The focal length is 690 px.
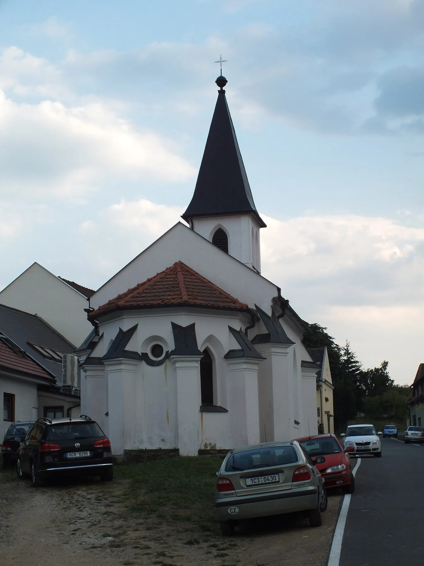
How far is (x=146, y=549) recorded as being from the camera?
30.8ft

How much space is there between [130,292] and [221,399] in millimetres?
4858

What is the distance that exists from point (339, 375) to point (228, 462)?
71.0 m

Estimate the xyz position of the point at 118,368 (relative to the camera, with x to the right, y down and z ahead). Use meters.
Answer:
(-2.87, 2.60, 21.09)

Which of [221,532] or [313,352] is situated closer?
[221,532]

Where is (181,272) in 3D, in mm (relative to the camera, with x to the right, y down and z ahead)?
(-1071, -361, 24062)

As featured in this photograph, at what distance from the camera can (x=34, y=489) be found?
579 inches

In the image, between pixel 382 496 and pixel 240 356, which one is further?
pixel 240 356

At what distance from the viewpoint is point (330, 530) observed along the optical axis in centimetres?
988

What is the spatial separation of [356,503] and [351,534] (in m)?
3.17

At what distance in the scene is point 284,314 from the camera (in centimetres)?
2664

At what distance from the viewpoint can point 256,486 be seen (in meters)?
10.2

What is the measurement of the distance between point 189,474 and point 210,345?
6.66 meters

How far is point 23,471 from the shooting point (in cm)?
1623

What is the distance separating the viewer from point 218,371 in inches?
879

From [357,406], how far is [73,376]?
52652mm

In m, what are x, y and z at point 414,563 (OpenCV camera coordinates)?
(2.21, 3.07, 7.56)

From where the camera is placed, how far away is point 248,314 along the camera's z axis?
23.9 metres

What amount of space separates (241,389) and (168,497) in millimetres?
8916

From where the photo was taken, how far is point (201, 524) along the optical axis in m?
11.3

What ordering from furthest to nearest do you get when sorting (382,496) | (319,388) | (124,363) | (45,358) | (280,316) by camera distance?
(319,388) → (45,358) → (280,316) → (124,363) → (382,496)

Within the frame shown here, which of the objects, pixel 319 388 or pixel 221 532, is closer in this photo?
pixel 221 532

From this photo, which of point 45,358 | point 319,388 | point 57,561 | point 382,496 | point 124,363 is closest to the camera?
point 57,561
